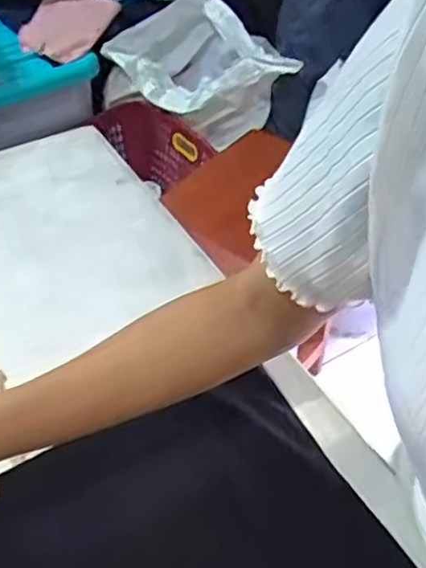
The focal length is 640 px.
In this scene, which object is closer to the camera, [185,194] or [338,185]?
[338,185]

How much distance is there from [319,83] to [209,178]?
0.682 meters

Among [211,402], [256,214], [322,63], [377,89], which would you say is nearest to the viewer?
[377,89]

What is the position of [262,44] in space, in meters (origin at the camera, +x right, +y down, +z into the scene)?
(0.119, -0.576, 1.543)

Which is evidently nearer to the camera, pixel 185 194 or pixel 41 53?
pixel 185 194

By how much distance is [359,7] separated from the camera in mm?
1518

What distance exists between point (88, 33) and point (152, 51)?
0.558 ft

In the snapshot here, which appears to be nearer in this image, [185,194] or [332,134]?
[332,134]

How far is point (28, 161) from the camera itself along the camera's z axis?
2.221 feet

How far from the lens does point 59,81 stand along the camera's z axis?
1.526m

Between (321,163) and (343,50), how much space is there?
1.359m

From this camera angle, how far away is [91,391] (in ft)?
1.296

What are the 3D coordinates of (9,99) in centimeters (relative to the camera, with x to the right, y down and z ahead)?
(-46.7, -42.4, 146.4)

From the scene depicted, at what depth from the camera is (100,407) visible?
15.62 inches

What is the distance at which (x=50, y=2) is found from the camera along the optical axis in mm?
1612

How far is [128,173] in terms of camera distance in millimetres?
676

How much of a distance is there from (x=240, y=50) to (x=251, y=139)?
51.0 cm

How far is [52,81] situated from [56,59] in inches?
3.36

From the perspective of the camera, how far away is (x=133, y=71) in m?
1.619

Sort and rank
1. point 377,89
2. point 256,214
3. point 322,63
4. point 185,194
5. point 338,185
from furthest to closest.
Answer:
point 322,63, point 185,194, point 256,214, point 338,185, point 377,89

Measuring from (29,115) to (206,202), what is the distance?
801mm

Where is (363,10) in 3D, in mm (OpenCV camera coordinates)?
(357, -649, 1521)

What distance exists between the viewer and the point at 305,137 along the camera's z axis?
32.2cm
